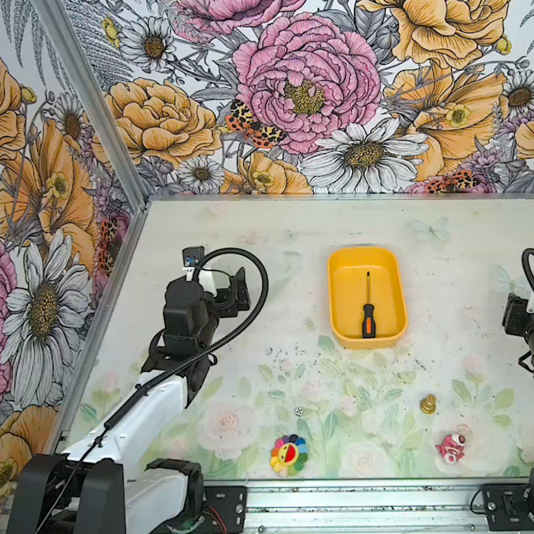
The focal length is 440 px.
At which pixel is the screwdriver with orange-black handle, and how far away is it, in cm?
(369, 330), 94.1 cm
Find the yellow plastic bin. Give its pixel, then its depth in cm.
(349, 265), 109.1 cm
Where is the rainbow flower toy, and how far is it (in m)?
(289, 453), 0.801 m
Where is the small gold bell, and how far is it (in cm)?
(427, 405), 85.0 cm
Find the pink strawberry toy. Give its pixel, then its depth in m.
(451, 447), 0.778 m
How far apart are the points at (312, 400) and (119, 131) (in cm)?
80.2
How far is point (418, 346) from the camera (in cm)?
95.0
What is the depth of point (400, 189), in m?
1.270
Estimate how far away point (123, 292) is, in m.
1.052
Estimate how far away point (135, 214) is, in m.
1.266
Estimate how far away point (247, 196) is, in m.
1.287
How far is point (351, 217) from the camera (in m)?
1.208
